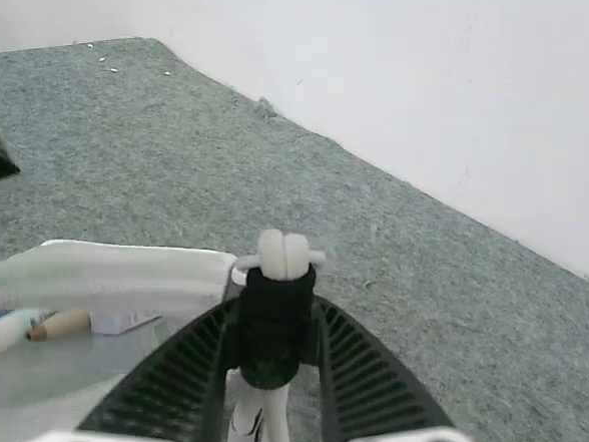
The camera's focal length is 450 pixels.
the white wall seen at <455, 63> observed depth	0.432m
the point at <373, 153> vs the point at <188, 437> closest	the point at <188, 437>
line length the point at <373, 153> to the white wall seen at <455, 63>	0.152m
